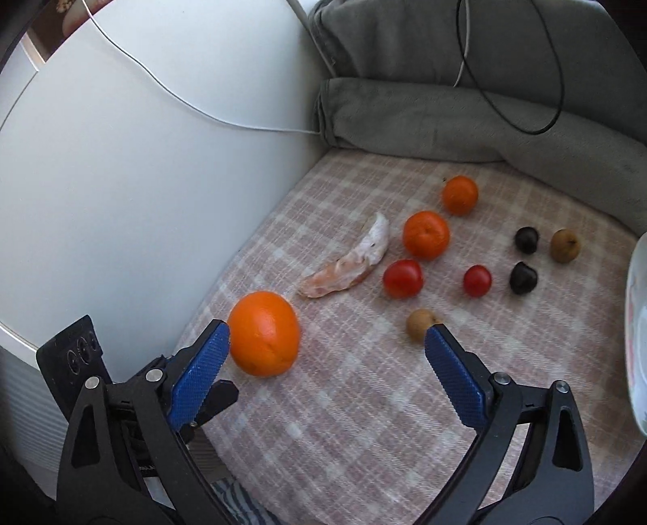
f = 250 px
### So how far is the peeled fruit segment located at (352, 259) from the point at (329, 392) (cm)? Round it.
Roughly 11 centimeters in a straight line.

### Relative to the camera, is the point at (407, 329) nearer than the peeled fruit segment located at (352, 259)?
yep

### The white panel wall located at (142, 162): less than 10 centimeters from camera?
nope

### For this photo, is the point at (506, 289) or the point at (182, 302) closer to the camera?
The point at (506, 289), it seems.

